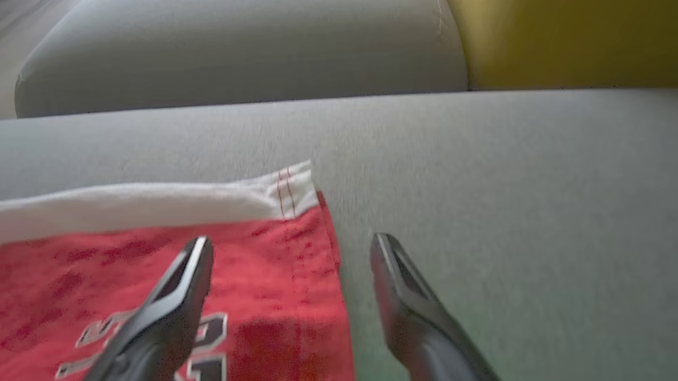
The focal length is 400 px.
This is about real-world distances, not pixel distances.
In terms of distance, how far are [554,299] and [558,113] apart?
0.133m

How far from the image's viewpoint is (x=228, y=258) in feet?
0.503

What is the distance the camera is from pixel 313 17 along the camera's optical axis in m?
0.441

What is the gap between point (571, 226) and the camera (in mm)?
183

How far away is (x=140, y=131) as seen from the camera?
25.7 cm

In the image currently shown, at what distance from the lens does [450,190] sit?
0.200 metres

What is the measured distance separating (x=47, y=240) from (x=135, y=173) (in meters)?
0.068

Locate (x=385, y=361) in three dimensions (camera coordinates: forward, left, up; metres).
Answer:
(0.139, -0.016, -0.060)

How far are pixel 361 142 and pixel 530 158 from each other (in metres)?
0.087

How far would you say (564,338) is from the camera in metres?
0.146

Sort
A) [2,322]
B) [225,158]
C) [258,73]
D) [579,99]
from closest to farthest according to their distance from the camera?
1. [2,322]
2. [225,158]
3. [579,99]
4. [258,73]

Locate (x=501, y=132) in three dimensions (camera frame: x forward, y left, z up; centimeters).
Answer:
(23.5, -8.9, 3.2)

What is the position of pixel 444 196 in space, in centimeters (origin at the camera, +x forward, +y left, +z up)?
(19.8, -4.9, -0.3)

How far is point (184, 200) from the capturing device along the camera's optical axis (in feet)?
0.551

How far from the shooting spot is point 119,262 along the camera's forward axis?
156mm

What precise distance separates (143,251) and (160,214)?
0.018 m

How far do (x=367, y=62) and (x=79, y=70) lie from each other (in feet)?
1.104

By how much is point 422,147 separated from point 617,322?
11.7 centimetres

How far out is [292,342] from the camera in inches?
5.04

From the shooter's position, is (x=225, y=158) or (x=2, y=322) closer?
(x=2, y=322)

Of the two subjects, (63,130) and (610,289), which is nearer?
(610,289)

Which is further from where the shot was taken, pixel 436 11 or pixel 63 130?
pixel 436 11

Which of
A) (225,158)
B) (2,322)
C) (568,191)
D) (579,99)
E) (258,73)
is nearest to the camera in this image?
(2,322)
